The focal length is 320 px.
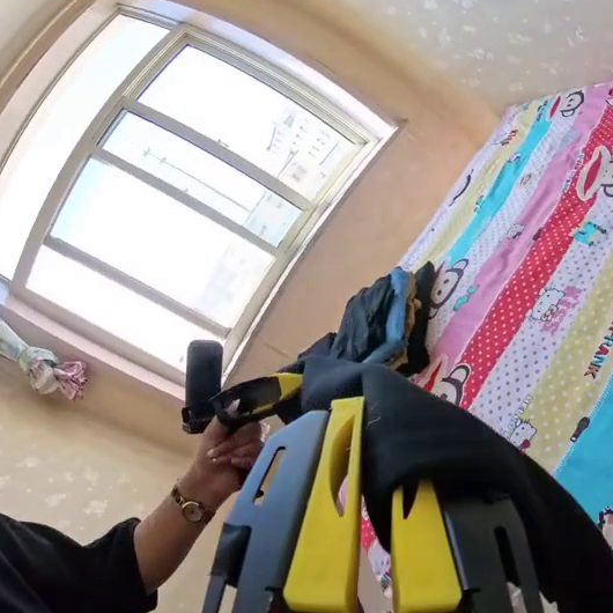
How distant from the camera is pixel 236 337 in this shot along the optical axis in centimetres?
188.3

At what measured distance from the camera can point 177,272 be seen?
1.821 meters

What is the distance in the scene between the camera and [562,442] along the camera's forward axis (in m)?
0.359

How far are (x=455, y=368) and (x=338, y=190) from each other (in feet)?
4.534

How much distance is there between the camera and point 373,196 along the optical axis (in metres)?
1.711

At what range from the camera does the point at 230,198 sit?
1823 millimetres

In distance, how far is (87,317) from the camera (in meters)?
1.744

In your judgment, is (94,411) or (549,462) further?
(94,411)

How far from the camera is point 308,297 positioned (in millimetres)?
1732

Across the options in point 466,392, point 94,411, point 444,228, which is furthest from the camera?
point 94,411

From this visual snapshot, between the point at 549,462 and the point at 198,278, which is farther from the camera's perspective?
the point at 198,278

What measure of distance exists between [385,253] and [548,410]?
1.421m

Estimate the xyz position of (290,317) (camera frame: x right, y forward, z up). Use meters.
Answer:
(-0.082, 1.731, -0.055)

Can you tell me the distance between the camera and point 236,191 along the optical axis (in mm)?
1823

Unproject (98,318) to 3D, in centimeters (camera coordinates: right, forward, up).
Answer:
(-121.7, 175.7, 0.9)

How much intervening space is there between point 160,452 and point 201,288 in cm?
94.1

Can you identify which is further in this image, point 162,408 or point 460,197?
point 162,408

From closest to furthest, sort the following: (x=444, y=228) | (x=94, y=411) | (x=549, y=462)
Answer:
(x=549, y=462) < (x=444, y=228) < (x=94, y=411)

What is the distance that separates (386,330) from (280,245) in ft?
3.918

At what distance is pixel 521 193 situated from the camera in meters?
0.855

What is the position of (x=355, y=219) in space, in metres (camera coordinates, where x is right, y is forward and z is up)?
(0.242, 1.717, 0.466)

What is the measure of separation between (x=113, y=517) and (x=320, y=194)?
6.376ft

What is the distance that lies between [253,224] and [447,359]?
142.9 centimetres
